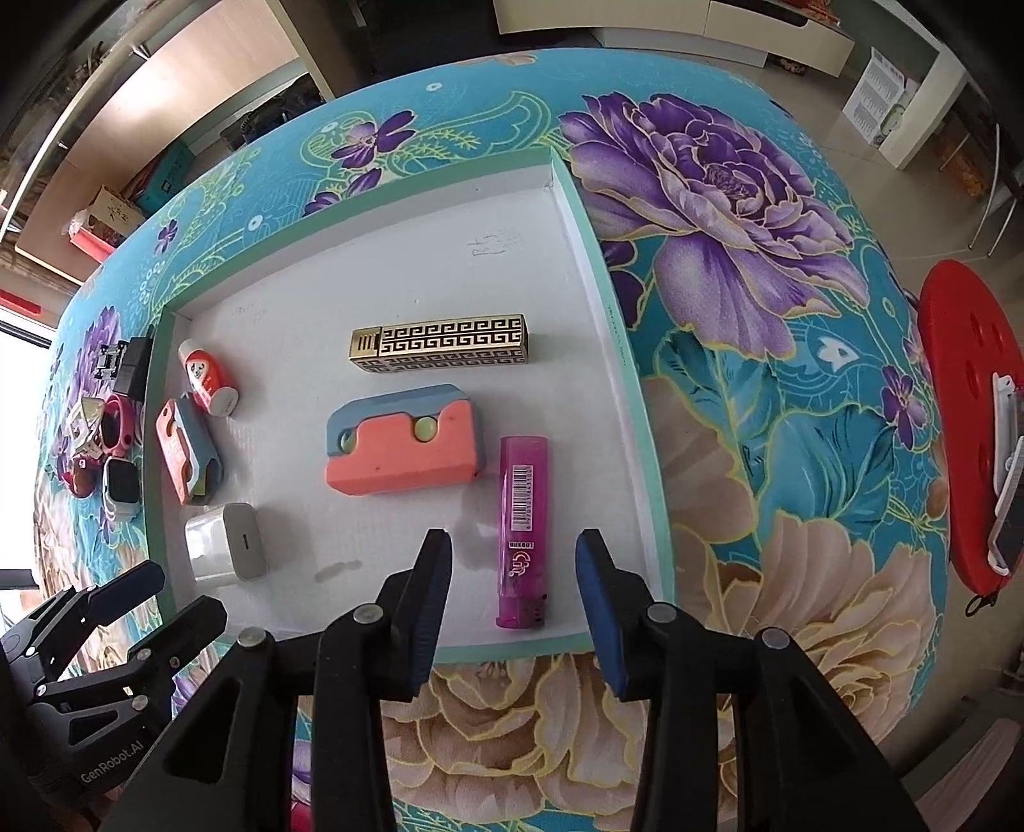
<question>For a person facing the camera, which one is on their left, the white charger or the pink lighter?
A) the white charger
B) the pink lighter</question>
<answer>B) the pink lighter</answer>
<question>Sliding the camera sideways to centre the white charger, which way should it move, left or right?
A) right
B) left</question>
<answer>B) left</answer>
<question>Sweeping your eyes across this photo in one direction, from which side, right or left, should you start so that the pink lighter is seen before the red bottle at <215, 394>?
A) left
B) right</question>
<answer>B) right</answer>
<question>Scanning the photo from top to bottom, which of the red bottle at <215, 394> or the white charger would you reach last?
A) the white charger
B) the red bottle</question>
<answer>A) the white charger</answer>
